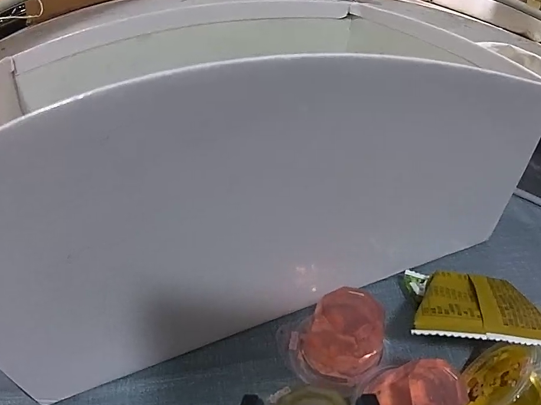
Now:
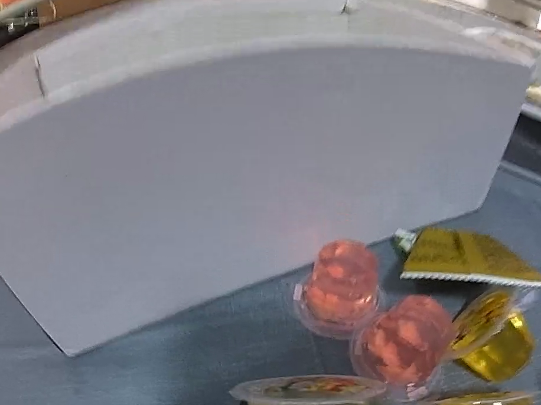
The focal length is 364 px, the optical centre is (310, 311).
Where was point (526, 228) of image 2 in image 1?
[534, 261]
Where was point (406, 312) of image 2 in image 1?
[415, 370]
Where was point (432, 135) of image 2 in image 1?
[448, 166]
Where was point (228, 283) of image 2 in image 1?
[216, 331]
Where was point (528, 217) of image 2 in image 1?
[536, 249]
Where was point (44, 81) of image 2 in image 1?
[20, 89]
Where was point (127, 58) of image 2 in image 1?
[111, 66]
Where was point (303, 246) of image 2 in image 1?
[301, 289]
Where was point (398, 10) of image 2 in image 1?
[403, 20]
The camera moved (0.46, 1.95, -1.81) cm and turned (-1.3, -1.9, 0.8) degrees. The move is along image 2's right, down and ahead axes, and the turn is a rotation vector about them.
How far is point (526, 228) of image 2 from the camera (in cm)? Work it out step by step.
Same point in image 1: (534, 261)
Lens distortion: too large to triangulate
Estimated depth ~ 23.5 cm
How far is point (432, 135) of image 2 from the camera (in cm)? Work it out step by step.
Same point in image 1: (448, 166)
Lens distortion: too large to triangulate
Estimated depth ~ 16.0 cm
